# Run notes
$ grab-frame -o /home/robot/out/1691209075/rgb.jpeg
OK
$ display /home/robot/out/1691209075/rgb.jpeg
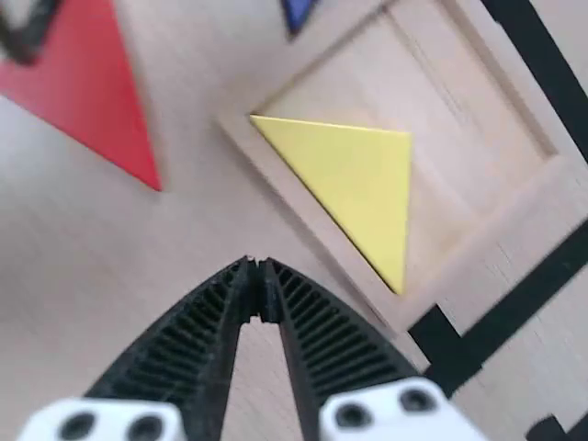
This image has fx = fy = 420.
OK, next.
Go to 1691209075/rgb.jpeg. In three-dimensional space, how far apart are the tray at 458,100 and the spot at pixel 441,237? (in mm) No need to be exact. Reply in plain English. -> Roughly 62 millimeters.
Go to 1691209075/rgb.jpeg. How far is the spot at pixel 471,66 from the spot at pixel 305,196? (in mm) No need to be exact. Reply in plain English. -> Straight line: 98 millimeters.
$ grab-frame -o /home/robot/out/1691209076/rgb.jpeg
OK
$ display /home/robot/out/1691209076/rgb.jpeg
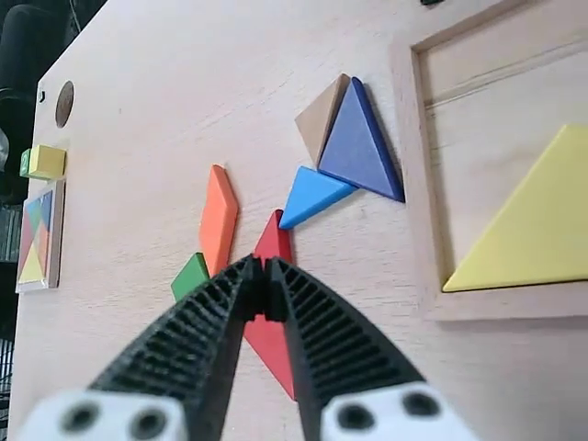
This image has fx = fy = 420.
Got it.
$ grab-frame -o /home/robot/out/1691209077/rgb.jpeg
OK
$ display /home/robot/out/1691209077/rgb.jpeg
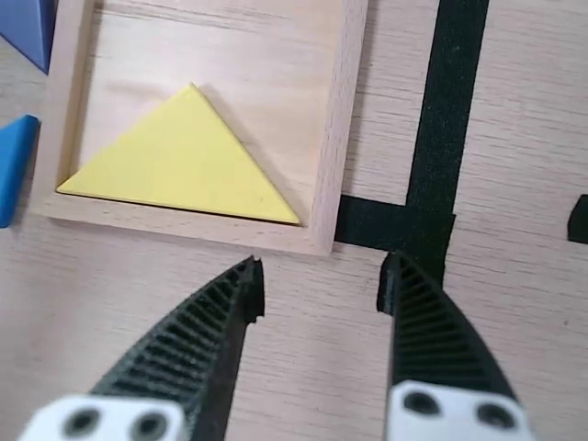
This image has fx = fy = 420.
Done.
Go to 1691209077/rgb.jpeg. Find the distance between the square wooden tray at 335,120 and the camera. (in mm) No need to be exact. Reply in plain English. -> About 160 millimeters from the camera.
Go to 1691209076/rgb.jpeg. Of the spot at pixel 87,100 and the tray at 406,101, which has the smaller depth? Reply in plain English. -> The tray at 406,101, by the look of it.
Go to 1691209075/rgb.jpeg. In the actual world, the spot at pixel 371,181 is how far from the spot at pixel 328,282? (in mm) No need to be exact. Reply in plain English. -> They're about 48 millimeters apart.
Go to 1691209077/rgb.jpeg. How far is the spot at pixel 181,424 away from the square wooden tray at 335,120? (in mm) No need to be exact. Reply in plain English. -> Just about 120 millimeters.
